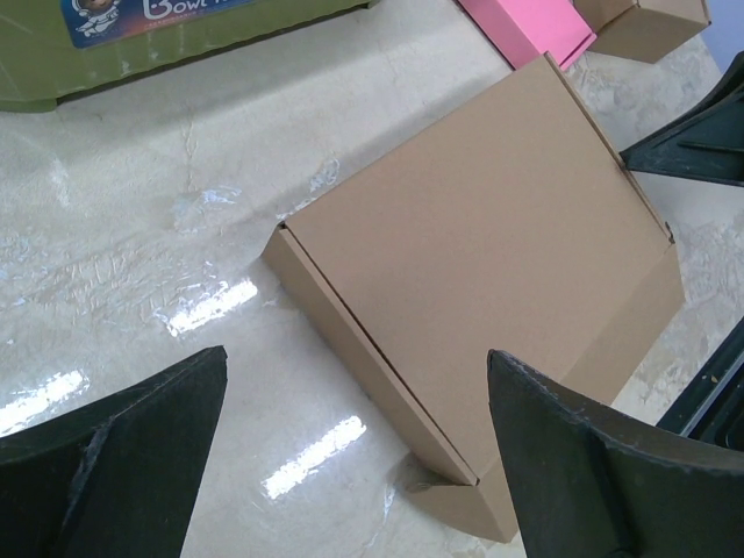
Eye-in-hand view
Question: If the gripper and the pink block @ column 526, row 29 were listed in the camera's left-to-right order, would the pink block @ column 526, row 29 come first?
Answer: no

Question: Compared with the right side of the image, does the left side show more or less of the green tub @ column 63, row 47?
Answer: more

